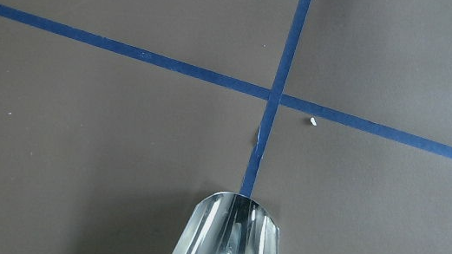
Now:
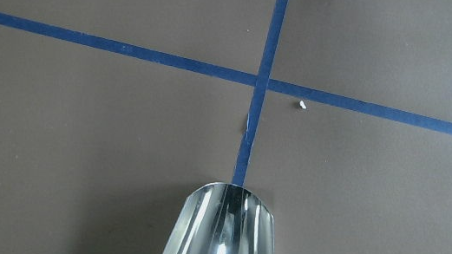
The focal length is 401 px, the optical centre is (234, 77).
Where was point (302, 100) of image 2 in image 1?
[313, 117]
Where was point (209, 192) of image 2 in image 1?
[218, 201]
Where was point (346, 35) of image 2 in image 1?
[359, 56]
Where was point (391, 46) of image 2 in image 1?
[402, 70]
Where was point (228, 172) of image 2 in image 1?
[237, 183]
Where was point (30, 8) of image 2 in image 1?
[55, 9]
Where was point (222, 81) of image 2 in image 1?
[236, 93]
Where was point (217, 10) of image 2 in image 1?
[236, 24]
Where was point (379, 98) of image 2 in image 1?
[388, 120]
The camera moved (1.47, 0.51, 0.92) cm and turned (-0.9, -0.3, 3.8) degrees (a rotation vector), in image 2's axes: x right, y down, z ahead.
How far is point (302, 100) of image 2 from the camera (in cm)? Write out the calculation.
Match in image 1: (313, 117)
Lens distortion: small
Corrected for the turn = (313, 117) rotated by (0.9, 0.3, -3.8) degrees = (317, 105)
Disparity in x = 317 - 302 = 15 px
Pixels from centre = 317 - 234 = 83 px
Depth = (focal length · move right - pixels from centre · move ahead) / disparity = (401 · 1.47 - 83 · 0.92) / 15 = (589.47 - 76.36) / 15 = 513.11 / 15 = 34.2 cm
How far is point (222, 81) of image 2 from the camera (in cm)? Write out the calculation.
Match in image 1: (236, 93)
Lens distortion: small
Corrected for the turn = (236, 93) rotated by (0.9, 0.3, -3.8) degrees = (239, 86)
Disparity in x = 239 - 222 = 17 px
Pixels from centre = 239 - 234 = 5 px
Depth = (focal length · move right - pixels from centre · move ahead) / disparity = (401 · 1.47 - 5 · 0.92) / 17 = (589.47 - 4.6) / 17 = 584.87 / 17 = 34.4 cm
